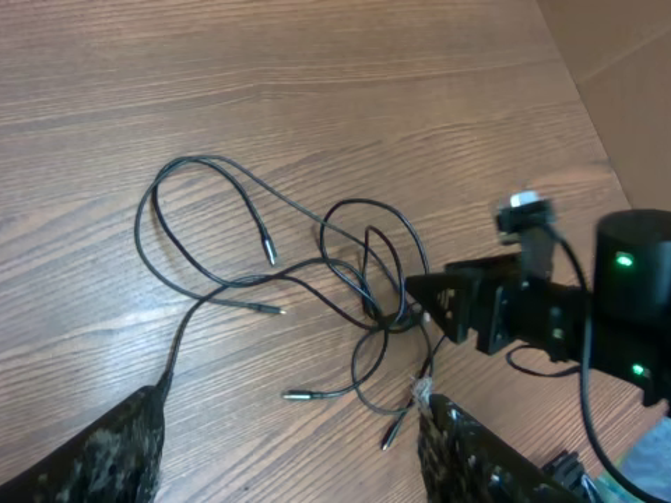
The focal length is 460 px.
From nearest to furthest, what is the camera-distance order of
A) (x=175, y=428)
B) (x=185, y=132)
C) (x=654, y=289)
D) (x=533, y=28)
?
(x=654, y=289)
(x=175, y=428)
(x=185, y=132)
(x=533, y=28)

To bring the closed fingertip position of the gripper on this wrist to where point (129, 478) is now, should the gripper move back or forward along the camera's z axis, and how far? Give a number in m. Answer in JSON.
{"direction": "back", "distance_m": 0.018}

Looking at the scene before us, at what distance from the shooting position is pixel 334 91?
613 millimetres

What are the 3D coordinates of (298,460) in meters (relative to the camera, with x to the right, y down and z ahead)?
(-0.039, 0.218, 0.470)

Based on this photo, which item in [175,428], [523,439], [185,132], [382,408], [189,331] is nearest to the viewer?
[175,428]

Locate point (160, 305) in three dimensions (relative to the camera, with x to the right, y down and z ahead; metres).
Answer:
(-0.176, 0.054, 0.441)

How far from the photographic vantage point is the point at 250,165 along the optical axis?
527mm

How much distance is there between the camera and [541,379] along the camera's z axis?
660 millimetres

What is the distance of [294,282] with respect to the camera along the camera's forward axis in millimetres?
516

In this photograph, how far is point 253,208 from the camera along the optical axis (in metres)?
0.513

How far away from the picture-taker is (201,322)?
17.97 inches

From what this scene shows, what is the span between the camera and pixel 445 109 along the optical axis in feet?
2.317

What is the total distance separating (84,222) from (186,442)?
235mm

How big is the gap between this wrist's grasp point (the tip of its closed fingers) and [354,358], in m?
0.443

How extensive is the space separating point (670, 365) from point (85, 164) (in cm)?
51.4

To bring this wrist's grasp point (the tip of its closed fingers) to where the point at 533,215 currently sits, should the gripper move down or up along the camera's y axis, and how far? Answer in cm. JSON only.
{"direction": "up", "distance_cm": 6.3}

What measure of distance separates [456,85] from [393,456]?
0.551 meters

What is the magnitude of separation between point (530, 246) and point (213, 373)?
0.319 m

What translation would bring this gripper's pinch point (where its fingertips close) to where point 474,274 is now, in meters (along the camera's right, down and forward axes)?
(0.127, -0.014, 0.305)

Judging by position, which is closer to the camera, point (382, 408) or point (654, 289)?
point (654, 289)

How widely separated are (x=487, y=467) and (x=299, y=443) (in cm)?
44.6

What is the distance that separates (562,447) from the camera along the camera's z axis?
648 mm

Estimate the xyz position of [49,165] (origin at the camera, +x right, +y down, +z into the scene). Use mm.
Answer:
(-280, -85, 422)

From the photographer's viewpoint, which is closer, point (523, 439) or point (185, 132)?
point (185, 132)

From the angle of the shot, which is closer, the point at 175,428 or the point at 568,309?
the point at 568,309

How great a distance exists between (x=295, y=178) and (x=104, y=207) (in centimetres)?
22.0

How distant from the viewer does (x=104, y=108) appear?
1.513 ft
